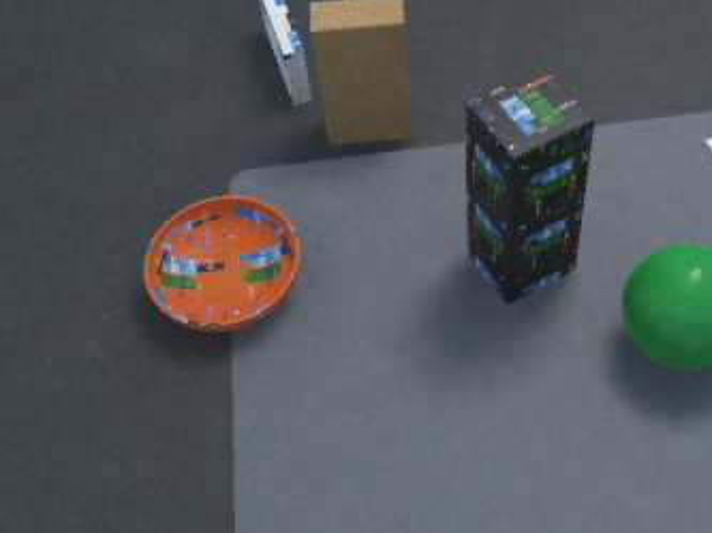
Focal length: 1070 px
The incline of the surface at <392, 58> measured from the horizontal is 90°.
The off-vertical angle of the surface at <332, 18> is 88°.
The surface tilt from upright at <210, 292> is 89°.
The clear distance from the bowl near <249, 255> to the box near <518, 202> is 10.3 centimeters.
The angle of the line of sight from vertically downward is 35°.
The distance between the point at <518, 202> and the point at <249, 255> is 19.6 centimeters.
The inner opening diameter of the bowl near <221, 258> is 9.3 centimeters.
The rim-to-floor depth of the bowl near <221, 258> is 2.4 centimeters.
